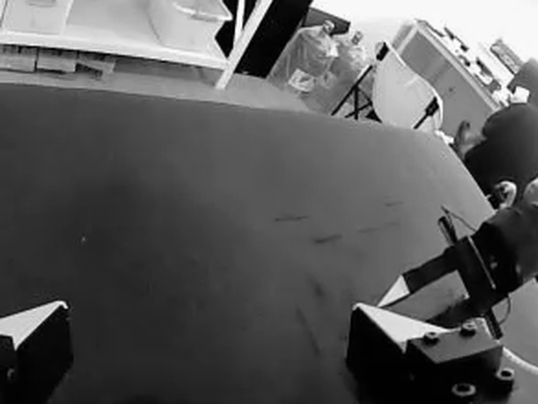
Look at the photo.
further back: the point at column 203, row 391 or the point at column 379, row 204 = point at column 379, row 204
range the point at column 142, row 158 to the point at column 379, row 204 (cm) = 34
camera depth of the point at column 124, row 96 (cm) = 41
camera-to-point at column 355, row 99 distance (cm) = 204
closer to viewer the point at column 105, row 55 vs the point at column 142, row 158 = point at column 142, row 158
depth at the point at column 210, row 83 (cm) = 187
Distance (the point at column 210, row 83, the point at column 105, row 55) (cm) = 56
